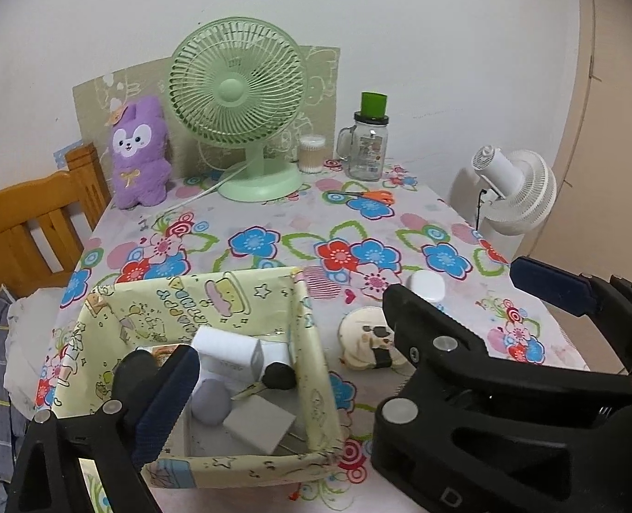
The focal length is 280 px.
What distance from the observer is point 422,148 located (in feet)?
2.436

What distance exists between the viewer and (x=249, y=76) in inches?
12.95

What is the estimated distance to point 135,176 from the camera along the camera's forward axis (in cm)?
44.9

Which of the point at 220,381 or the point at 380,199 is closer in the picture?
the point at 220,381

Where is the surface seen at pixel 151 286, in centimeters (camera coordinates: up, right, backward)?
(-2.4, -13.8, -20.9)

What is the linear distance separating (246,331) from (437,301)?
0.732ft

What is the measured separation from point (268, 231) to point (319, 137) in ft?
0.931

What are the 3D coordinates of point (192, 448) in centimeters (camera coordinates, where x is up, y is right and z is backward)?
(-16.3, -10.4, -18.4)

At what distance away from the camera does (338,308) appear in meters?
0.324

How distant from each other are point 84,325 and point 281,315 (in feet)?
0.592

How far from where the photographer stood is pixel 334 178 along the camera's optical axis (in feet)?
1.939

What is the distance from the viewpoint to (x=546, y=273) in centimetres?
11.3

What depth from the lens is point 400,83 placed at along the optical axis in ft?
1.964

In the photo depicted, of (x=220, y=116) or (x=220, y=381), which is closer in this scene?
(x=220, y=381)

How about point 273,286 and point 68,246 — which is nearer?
point 273,286

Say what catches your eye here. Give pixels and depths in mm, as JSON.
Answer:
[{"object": "black strap", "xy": [382, 359], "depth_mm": 265}, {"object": "black key fob", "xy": [280, 375], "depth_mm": 235}, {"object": "grey block", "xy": [259, 421], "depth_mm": 188}, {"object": "white round case", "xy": [428, 285], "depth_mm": 333}, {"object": "yellow cartoon-print storage box", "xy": [305, 348], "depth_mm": 185}, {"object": "white box", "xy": [227, 354], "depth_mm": 214}]

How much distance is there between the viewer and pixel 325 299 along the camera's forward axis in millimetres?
334

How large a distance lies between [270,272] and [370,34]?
61.5cm
